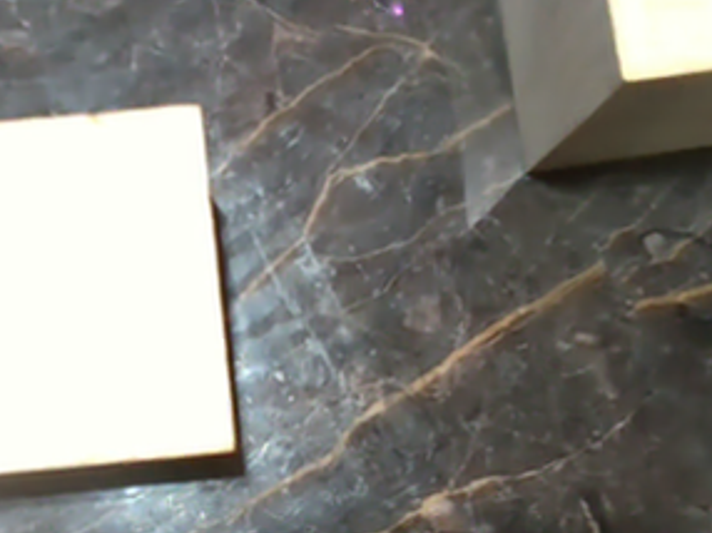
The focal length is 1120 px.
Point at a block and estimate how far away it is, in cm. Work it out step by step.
Position in the image: (43, 232)
Edge pixels: (32, 120), (65, 467)
Apparent span = sqrt((65 - 32)^2 + (467 - 120)^2) = 349 px
True span ≈ 5.9 cm
Distance = focal length * true span / apparent span = 1120 * 5.9 / 349 = 18.9 cm
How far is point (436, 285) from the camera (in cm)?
25.0
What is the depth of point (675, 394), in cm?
24.9
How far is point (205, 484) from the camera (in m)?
0.25
